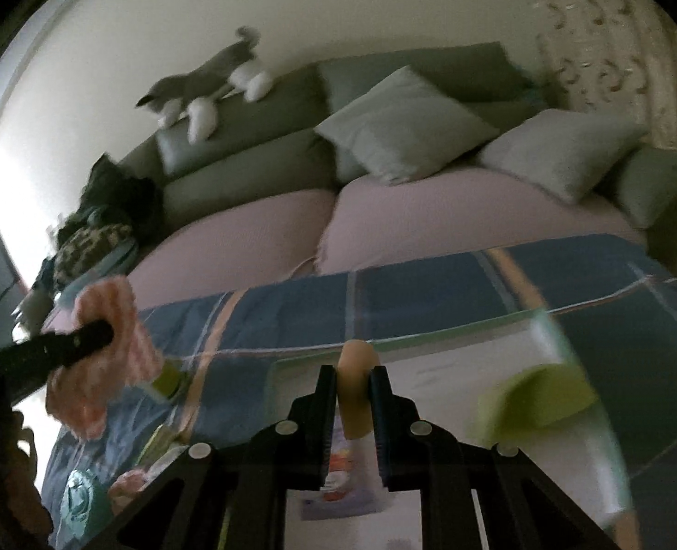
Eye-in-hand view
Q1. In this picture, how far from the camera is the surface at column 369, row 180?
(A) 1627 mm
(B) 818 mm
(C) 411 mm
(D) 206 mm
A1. B

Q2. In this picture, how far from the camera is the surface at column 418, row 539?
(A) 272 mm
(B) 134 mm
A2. B

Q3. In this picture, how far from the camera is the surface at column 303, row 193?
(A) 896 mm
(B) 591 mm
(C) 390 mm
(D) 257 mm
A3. A

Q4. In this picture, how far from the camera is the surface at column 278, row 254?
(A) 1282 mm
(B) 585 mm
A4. B

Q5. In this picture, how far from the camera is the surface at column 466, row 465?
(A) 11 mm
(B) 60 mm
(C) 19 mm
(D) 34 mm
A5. B

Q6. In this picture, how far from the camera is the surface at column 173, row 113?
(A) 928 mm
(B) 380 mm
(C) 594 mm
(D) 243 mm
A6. A

